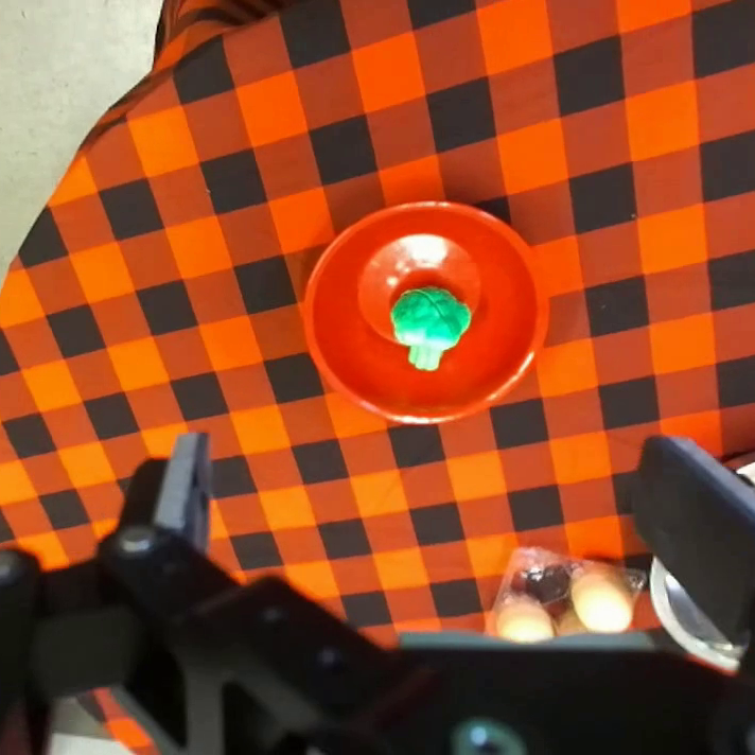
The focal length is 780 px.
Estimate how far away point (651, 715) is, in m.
0.09
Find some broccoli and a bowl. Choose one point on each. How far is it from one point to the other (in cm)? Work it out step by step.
Broccoli: at (431, 322), depth: about 53.8 cm
Bowl: at (495, 374), depth: about 55.7 cm
Difference across the image: about 6.2 cm
Depth difference = 55.7 - 53.8 = 1.9 cm
Distance = sqrt(difference across the image^2 + depth difference^2) = sqrt(6.2^2 + 1.9^2) = 6.5 cm
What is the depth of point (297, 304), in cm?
60.6
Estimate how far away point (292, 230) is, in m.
0.58
